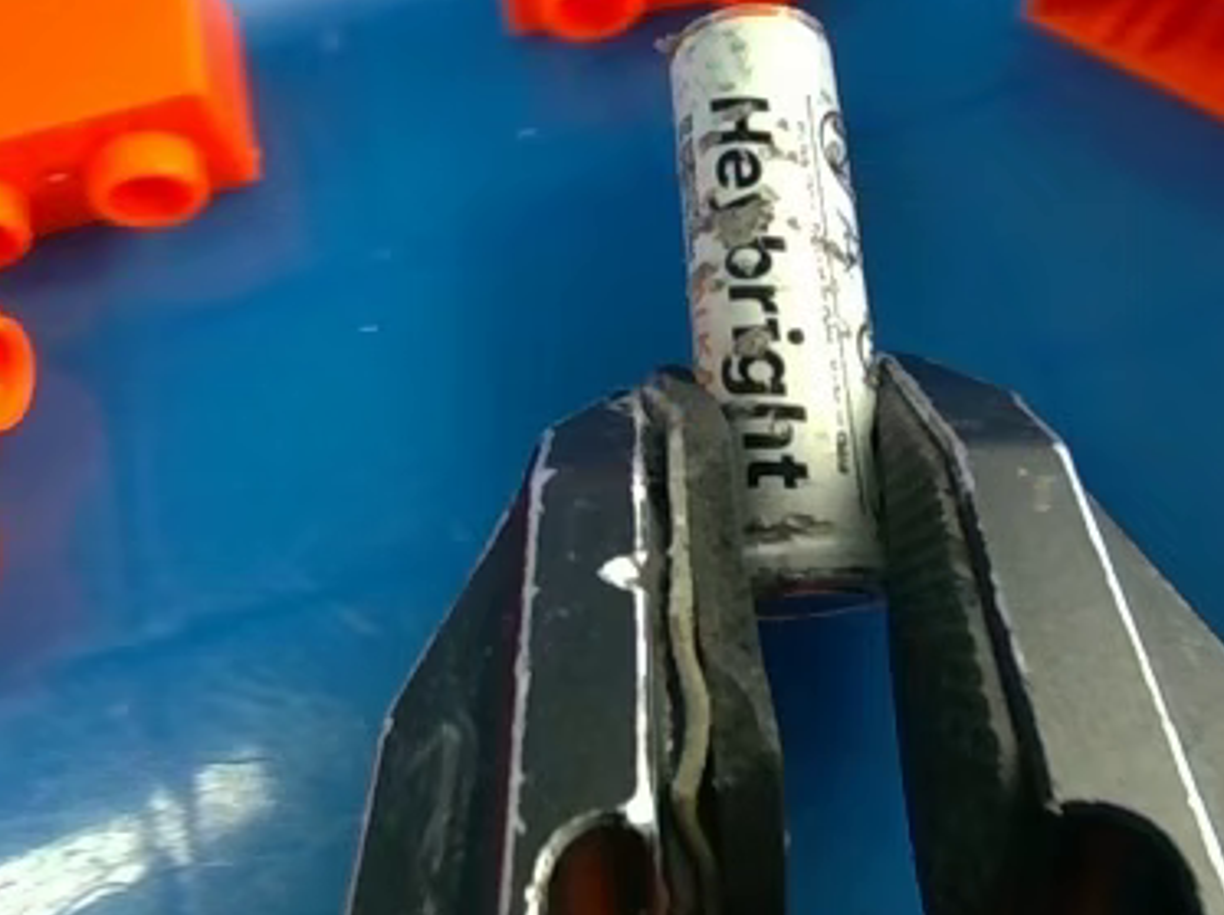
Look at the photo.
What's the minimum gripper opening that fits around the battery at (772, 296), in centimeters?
1.3 centimeters.

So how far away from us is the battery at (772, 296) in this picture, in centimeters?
9.5 centimeters.

